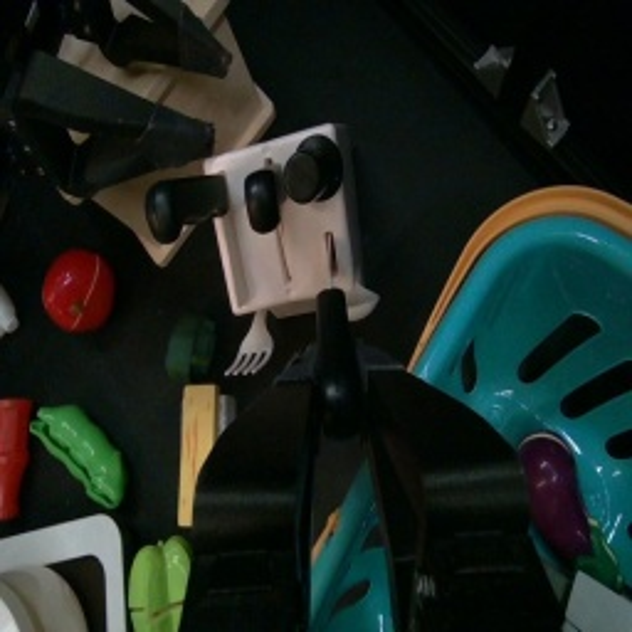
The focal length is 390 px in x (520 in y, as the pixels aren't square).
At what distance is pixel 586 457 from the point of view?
0.251m

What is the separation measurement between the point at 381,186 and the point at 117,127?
7.66 inches

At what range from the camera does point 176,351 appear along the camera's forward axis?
28.3cm

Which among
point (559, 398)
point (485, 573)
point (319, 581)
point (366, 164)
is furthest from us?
point (366, 164)

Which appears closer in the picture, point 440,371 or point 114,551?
point 440,371

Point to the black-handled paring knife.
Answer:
(332, 334)

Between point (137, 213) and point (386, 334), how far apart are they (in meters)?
0.200

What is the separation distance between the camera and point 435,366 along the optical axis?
163 mm

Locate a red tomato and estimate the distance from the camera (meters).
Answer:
(80,290), 0.306 meters

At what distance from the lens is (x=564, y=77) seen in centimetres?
25.7

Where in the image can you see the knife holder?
[292,228]

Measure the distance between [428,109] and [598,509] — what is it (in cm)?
24.3

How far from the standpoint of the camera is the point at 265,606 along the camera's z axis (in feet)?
0.216

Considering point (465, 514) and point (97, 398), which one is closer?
point (465, 514)

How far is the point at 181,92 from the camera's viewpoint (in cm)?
26.3

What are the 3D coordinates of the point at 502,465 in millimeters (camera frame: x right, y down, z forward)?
(35, 22, 73)

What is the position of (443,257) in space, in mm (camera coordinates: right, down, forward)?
(92, -31, 286)

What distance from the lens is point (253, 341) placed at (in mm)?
301

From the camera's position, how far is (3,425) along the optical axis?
0.315m

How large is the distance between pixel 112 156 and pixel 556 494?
28.3 centimetres
